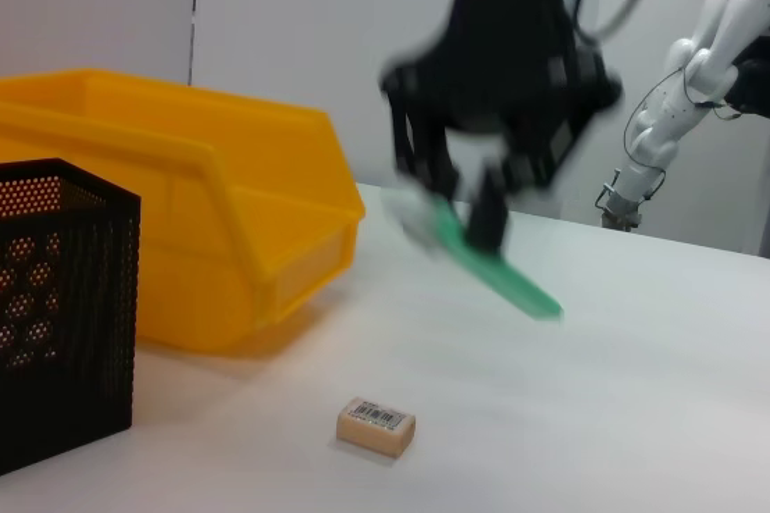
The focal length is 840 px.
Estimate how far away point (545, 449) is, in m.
0.411
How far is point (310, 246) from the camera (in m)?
0.476
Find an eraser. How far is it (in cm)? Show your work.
Pixel: (370, 426)
Edge pixels: (340, 416), (411, 439)
Apparent size = √((411 − 340)² + (439 − 416)²) = 75 px
True size ≈ 3.5 cm
Distance = focal length × true size / apparent size = 840 × 3.5 / 75 = 39.2 cm
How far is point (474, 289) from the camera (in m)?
0.599
